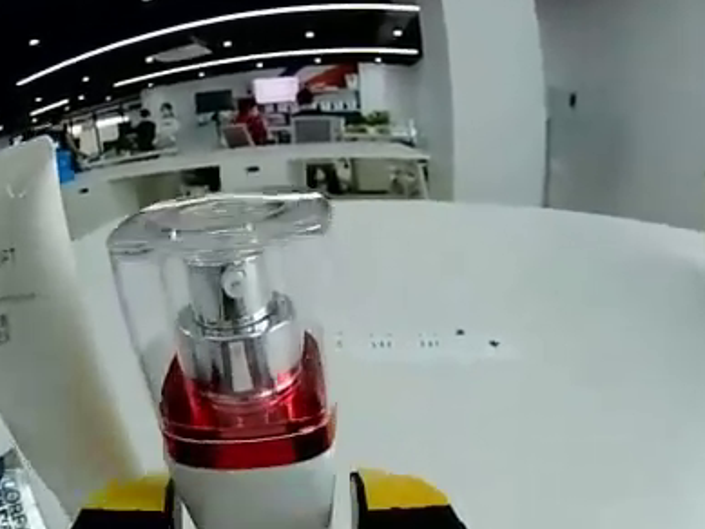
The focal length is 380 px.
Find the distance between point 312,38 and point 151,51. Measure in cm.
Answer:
~247.2 centimeters.
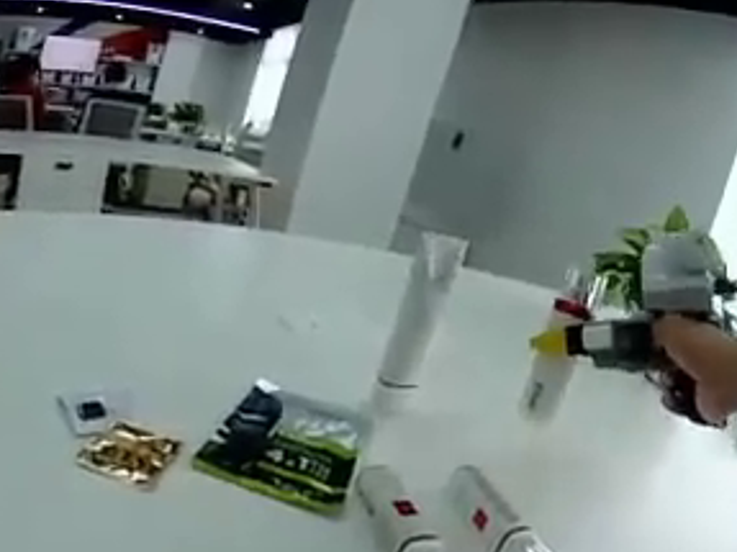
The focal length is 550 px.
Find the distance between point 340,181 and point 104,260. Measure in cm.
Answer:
~232.6 centimeters.
